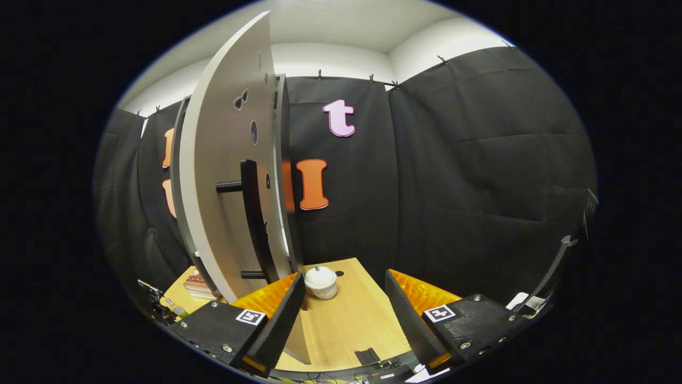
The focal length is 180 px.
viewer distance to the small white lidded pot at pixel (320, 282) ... 585 millimetres.
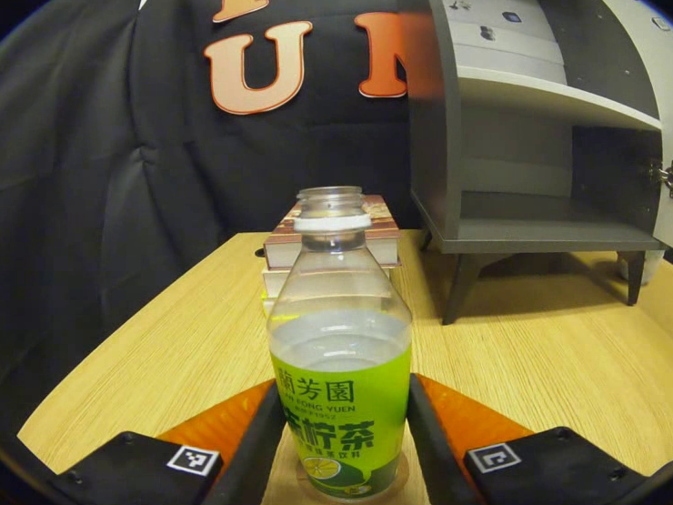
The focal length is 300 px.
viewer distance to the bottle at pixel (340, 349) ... 100 millimetres.
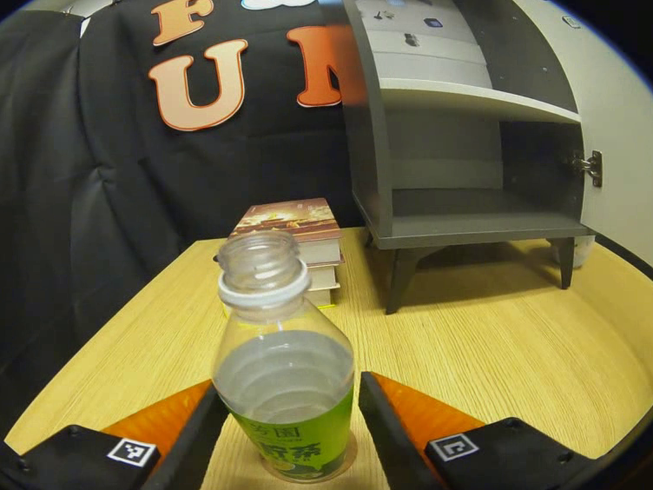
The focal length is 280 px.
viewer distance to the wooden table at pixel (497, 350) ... 266 millimetres.
